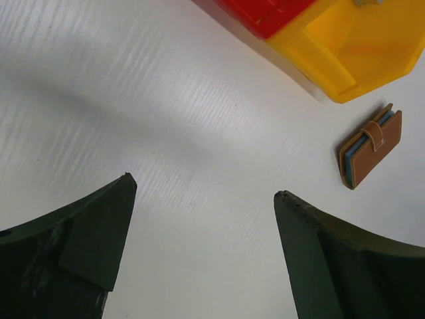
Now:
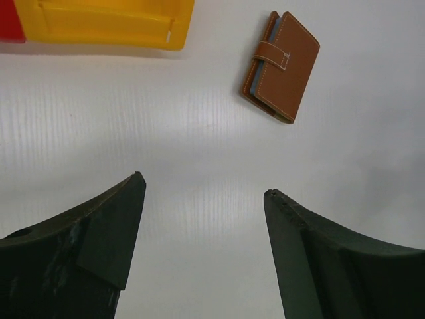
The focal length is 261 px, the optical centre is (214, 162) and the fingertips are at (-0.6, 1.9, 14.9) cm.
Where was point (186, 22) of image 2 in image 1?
[362, 93]
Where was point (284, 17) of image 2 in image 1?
[397, 114]
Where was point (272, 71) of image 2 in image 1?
[368, 148]
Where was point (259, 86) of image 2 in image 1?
[356, 155]
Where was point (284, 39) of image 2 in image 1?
[388, 129]
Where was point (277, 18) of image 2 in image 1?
[390, 110]
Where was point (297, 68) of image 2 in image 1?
[380, 153]
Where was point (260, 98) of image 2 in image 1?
[351, 165]
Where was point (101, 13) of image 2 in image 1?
[326, 55]
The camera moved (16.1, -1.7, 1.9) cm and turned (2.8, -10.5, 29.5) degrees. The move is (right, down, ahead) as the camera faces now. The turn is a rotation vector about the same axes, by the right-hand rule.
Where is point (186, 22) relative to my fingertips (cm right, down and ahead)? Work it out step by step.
Match in image 1: (362, 93)
Lens distortion: small
Without the rotation = (362, 93) rotated by (-2.8, 10.5, -29.5) degrees = (369, 17)
Shift in x = 369 - 186 = 183 px
Pixels from centre = 369 - 214 = 155 px
Depth = (focal length × move right - pixels from centre × move ahead) / shift = (261 × 16.1 - 155 × 1.9) / 183 = (4202.1 - 294.5) / 183 = 3907.6 / 183 = 21.4 cm
Right of the camera = (x - centre x) × depth / focal length = (186 - 214) × 21.4 / 261 = -2.3 cm
Down from the camera = (y - centre y) × depth / focal length = (22 - 162) × 21.4 / 261 = -11.5 cm
Offset = (right, down, depth) - fingertips = (-2.3, -11.5, 21.4) - (-0.6, 1.9, 14.9) = (-1.7, -13.4, 6.5) cm
If I closed now, would that point be between the fingertips? no
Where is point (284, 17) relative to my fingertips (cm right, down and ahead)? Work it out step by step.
Match in image 1: (397, 114)
Lens distortion: small
Without the rotation = (397, 114) rotated by (-2.8, 10.5, -29.5) degrees = (419, 13)
Shift in x = 419 - 284 = 135 px
Pixels from centre = 419 - 214 = 205 px
Depth = (focal length × move right - pixels from centre × move ahead) / shift = (261 × 16.1 - 205 × 1.9) / 135 = (4202.1 - 389.5) / 135 = 3812.6 / 135 = 28.2 cm
Right of the camera ≈ 7.7 cm
Down from the camera ≈ -15.9 cm
Offset = (right, down, depth) - fingertips = (7.7, -15.9, 28.2) - (-0.6, 1.9, 14.9) = (8.3, -17.8, 13.3) cm
If I closed now, would that point be between the fingertips? no
